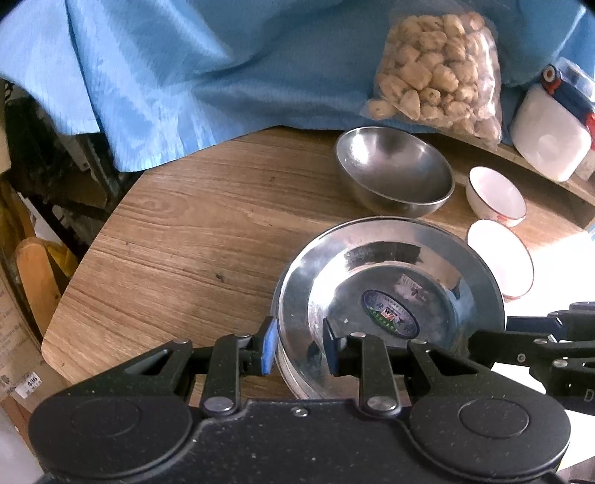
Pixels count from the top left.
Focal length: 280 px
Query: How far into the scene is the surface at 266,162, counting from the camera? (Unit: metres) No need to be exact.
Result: 0.31 m.
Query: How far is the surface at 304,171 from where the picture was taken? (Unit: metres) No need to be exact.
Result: 0.31 m.
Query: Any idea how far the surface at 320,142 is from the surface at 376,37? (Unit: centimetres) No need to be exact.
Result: 17 cm.
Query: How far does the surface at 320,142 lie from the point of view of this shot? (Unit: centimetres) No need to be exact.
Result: 34 cm.
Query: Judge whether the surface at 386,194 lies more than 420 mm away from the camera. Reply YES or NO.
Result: NO.
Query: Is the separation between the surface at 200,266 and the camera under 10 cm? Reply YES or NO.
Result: NO.
